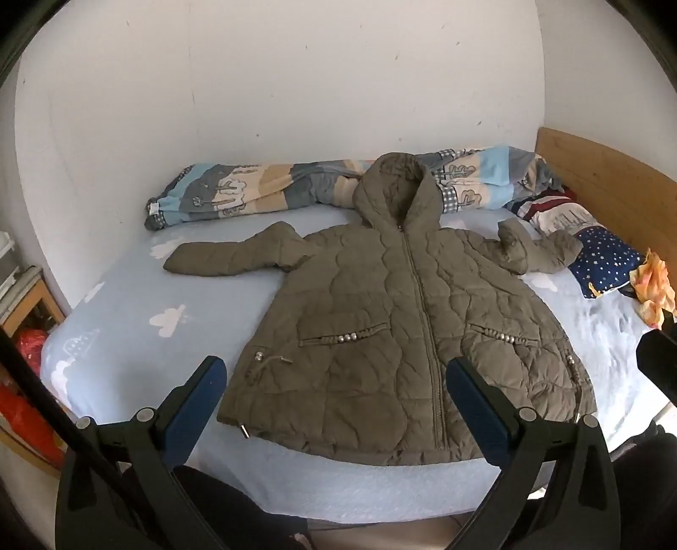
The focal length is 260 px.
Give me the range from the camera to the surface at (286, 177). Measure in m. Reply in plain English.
From the viewpoint of this photo, the surface at (286, 177) is 0.871 m away.
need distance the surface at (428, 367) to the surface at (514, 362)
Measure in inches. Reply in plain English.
distance from the surface at (428, 367) to the surface at (514, 362) is roughly 5.3 in
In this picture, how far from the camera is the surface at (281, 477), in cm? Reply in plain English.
The surface at (281, 477) sits 25.3 cm from the camera.
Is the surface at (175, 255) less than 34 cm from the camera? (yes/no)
No.
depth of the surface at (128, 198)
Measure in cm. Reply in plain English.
Seen from the camera, the surface at (128, 198) lies at a depth of 75.7 cm.
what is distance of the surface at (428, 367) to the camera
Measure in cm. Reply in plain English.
Measured from the camera, the surface at (428, 367) is 32.5 cm away.
